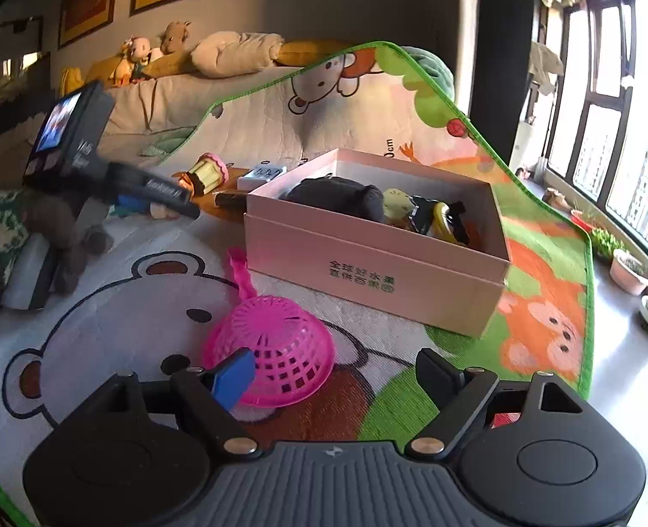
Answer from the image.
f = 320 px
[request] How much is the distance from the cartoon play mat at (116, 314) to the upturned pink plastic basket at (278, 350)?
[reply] About 15.5 centimeters.
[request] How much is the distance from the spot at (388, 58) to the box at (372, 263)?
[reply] About 57.0 centimeters.
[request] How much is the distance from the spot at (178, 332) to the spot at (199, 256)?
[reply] About 9.8 centimeters.
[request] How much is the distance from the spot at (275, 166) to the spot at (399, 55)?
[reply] About 38.2 centimeters.
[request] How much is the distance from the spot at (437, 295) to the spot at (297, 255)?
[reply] About 10.7 centimeters.
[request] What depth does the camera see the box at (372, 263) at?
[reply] About 21.7 centimeters.
